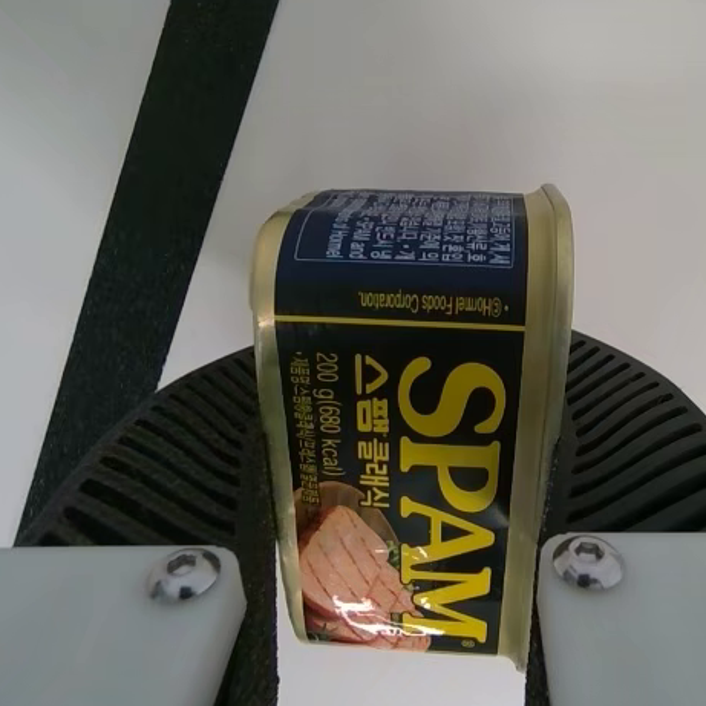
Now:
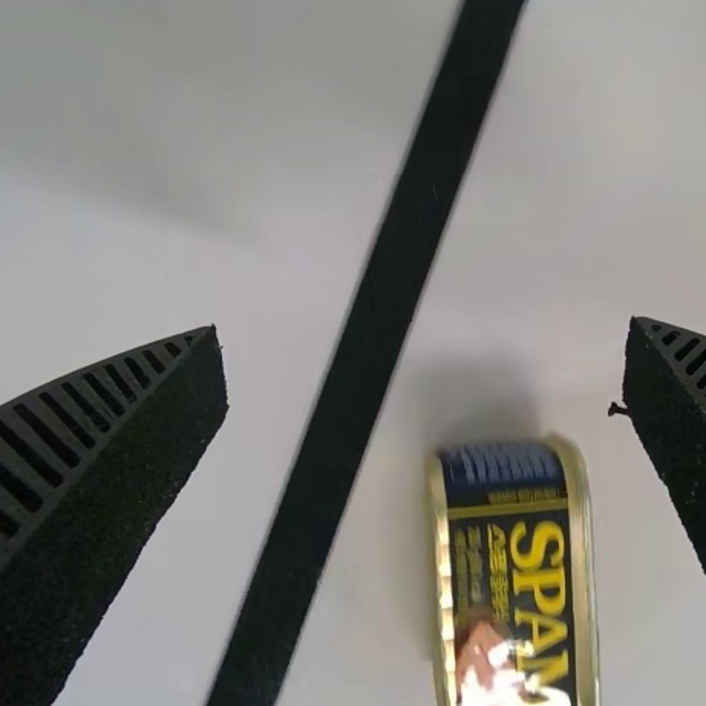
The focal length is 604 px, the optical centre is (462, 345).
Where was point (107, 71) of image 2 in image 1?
out of view
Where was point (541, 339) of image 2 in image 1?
[447, 84]
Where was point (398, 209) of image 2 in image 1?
out of view
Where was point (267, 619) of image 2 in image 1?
[86, 437]
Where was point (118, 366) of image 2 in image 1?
on the gripper
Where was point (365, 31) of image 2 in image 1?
out of view
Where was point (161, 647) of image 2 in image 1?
out of view
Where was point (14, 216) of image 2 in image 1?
out of view
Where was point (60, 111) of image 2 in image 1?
out of view
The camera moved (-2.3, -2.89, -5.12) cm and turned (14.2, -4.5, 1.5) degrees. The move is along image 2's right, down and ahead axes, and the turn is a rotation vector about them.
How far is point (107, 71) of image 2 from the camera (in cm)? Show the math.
In image 1: out of view, so can't triangulate
Estimated depth ≈ 21.4 cm
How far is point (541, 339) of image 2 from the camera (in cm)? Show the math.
In image 1: (447, 84)
Lens distortion: small
With the camera's turn undone = (447, 84) rotated by (-14.2, 4.5, -1.5) degrees = (490, 247)
Shift in y = 247 − 339 = -92 px
Pixels from centre = 247 − 345 = -98 px
Depth = (focal length × move down − pixels from centre × move ahead) ÷ shift = (604 × (-2.89) − (-98) × (-5.12)) ÷ (-92) = (-1745.56 − 501.76) ÷ (-92) = -2247.32 ÷ (-92) = 24.4 cm
